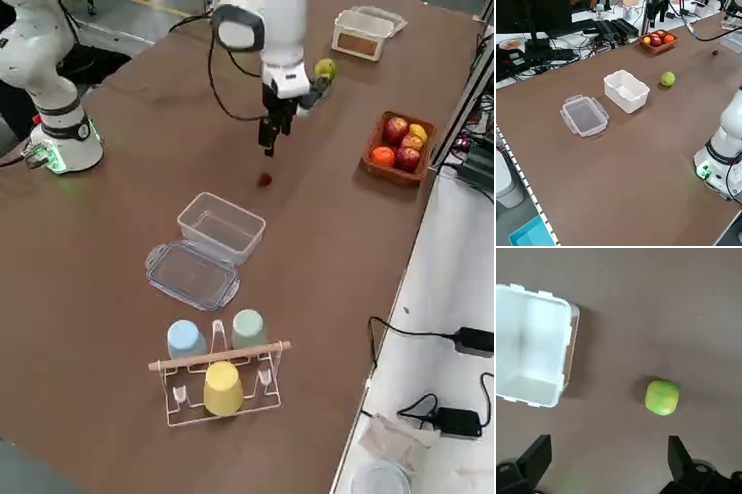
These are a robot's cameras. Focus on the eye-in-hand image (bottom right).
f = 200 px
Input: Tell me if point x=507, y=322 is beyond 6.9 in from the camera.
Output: yes
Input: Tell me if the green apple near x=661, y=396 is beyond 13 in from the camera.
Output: yes
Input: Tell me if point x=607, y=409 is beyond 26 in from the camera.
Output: no
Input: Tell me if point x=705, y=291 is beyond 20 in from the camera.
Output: no
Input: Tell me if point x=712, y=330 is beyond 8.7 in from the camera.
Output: yes
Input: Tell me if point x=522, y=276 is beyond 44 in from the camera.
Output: no
